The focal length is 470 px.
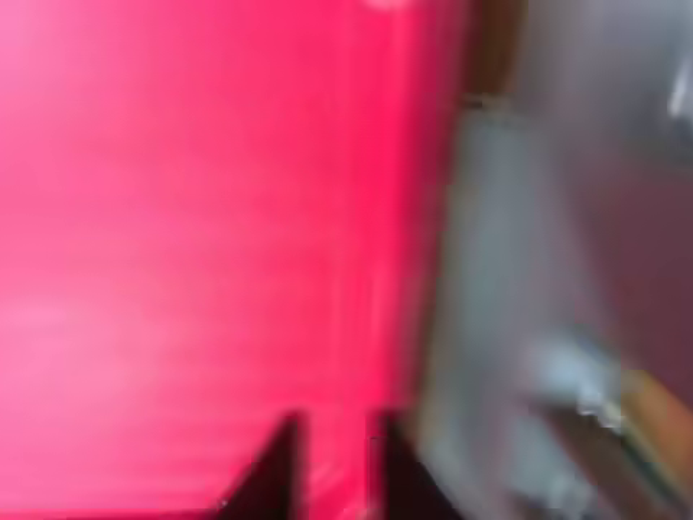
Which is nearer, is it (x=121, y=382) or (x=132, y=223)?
(x=132, y=223)

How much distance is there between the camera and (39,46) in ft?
0.410

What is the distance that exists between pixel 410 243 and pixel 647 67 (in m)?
0.086

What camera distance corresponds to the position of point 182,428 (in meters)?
0.178

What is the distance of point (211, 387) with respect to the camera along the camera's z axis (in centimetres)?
17.2

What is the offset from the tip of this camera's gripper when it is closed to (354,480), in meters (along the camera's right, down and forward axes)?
(0.005, 0.056, 0.096)

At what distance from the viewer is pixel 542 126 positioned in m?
0.142

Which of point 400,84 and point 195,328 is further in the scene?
point 195,328

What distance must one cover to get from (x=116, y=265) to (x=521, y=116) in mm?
135

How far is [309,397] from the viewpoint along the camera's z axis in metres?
0.176

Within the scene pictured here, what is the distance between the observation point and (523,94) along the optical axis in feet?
0.454

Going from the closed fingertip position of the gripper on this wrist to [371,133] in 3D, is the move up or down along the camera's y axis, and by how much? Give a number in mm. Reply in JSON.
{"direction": "up", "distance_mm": 73}

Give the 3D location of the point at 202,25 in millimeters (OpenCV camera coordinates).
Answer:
(-39, -64, 126)

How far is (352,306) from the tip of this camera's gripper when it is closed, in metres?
0.071

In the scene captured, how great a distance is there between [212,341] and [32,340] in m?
0.061

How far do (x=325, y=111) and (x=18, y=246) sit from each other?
10.5cm

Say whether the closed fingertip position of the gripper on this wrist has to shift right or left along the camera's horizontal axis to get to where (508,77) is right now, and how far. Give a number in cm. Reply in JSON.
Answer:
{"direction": "right", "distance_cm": 4.9}

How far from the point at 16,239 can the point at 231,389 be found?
87 millimetres

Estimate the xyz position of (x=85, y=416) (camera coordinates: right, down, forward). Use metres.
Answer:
(-0.097, 0.058, 0.172)

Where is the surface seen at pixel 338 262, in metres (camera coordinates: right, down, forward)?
(-0.003, 0.001, 0.157)

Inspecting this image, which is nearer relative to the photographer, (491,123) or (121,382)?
(491,123)

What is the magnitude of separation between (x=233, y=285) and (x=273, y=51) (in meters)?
0.074

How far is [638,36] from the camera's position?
0.133 meters

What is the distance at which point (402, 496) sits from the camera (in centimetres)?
6.1

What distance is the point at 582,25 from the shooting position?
13.2 centimetres
